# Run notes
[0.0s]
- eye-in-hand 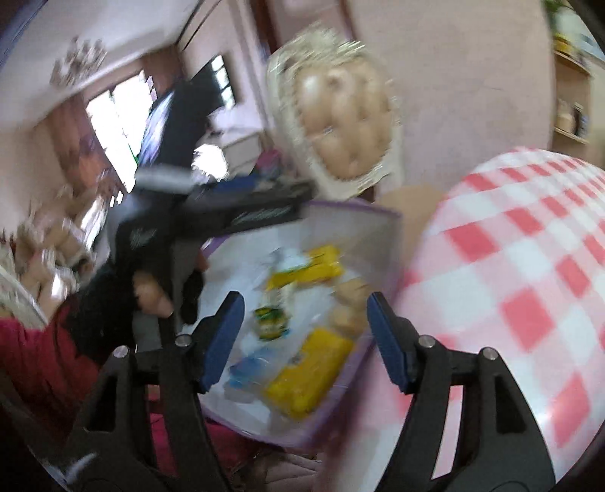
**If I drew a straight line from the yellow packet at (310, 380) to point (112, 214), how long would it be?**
23.7 cm

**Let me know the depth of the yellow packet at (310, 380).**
21.7 cm

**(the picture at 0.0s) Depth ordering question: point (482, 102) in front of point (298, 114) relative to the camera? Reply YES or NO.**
NO

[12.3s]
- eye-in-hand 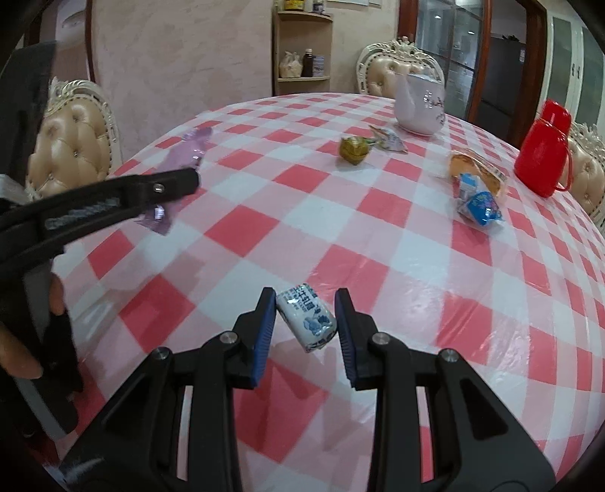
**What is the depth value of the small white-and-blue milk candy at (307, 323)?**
11.2 cm

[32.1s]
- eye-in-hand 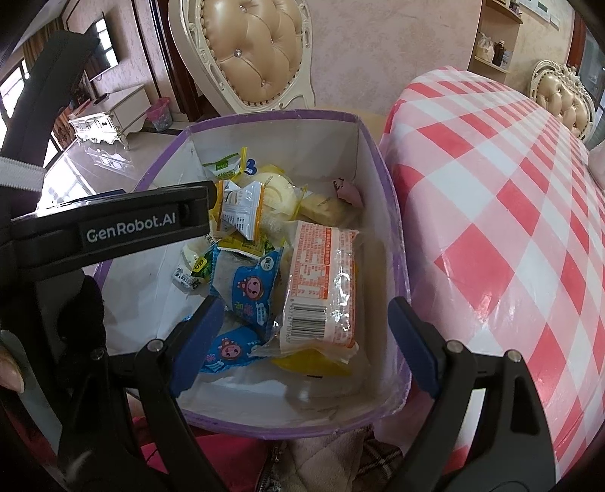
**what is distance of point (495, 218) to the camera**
16.4 cm

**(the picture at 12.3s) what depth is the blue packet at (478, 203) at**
22.3 cm

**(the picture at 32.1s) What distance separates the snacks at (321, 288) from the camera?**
16.5 cm

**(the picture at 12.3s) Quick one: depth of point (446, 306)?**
16.5 cm

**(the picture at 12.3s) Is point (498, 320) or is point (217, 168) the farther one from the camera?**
point (217, 168)

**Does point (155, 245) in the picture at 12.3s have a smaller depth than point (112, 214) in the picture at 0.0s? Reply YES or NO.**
NO

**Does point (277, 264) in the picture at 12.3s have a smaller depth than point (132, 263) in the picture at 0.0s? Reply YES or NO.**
NO

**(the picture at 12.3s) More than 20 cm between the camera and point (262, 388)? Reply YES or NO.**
NO

